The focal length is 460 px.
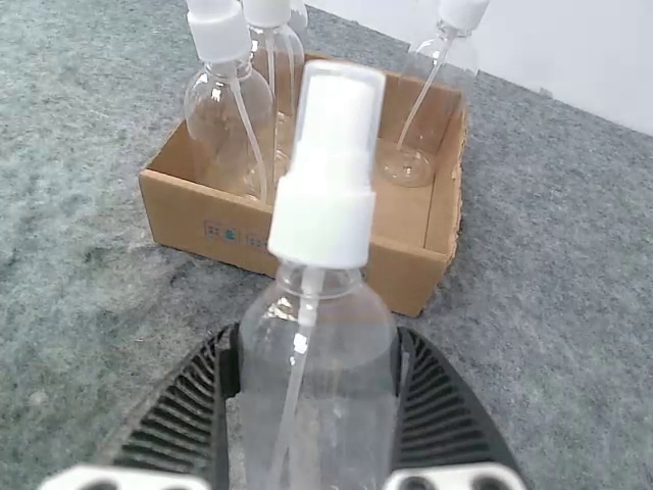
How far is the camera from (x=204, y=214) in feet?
0.748

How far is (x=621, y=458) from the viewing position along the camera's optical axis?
224mm

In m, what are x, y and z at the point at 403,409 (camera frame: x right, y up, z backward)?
(0.014, -0.034, -0.097)

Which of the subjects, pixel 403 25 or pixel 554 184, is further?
pixel 403 25

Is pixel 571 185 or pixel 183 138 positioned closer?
pixel 183 138

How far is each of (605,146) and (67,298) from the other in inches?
15.66

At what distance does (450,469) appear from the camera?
3.08 inches

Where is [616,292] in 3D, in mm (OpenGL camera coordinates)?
(174, -29, -286)

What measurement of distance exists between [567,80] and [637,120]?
0.068 meters

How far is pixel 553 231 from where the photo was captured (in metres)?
0.311

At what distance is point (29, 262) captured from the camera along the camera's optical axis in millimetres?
244

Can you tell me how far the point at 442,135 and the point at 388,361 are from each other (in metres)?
0.229

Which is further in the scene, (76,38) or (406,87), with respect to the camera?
(76,38)

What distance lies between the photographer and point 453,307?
0.863 feet

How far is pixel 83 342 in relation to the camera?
22.2 cm

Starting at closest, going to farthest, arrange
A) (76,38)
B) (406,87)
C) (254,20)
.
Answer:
(254,20)
(406,87)
(76,38)

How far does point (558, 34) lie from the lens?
382mm

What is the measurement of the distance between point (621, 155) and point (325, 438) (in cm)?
36.6

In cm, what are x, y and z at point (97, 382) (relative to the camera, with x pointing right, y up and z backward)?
(-11.0, -6.2, -21.2)

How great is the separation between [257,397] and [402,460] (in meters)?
0.048

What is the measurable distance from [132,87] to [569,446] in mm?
363

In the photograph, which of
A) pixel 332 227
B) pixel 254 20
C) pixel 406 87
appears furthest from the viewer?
pixel 406 87

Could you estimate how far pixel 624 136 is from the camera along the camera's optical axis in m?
0.390
